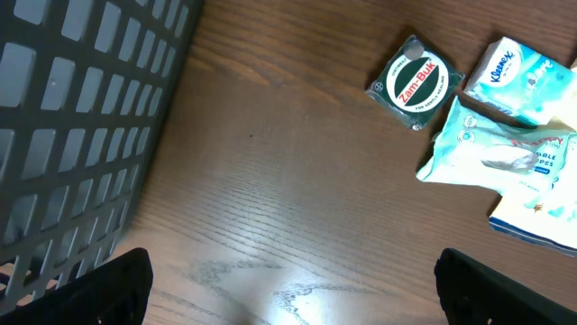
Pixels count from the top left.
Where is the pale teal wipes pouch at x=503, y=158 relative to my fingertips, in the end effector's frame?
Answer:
18.8 cm right, then 3.7 cm down, then 16.2 cm forward
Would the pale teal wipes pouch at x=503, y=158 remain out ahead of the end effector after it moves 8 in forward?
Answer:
no
